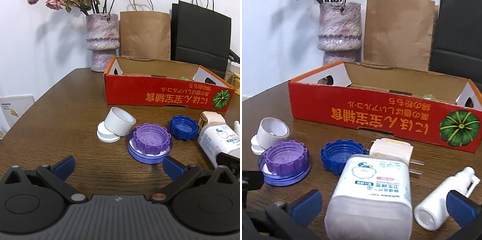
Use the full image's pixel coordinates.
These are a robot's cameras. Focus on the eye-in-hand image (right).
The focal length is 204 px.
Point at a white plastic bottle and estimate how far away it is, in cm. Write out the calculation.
Location: (371, 198)
Edges: (330, 200), (411, 201)
Size in pixels = √((411 − 330)² + (201 − 200)²) = 81 px
True size ≈ 6.2 cm
Depth = focal length × true size ÷ size in pixels = 204 × 6.2 ÷ 81 = 15.6 cm
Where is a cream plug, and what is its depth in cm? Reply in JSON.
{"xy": [391, 151], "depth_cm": 20.8}
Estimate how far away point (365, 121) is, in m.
0.310
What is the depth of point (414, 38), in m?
0.490
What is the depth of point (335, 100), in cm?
30.2
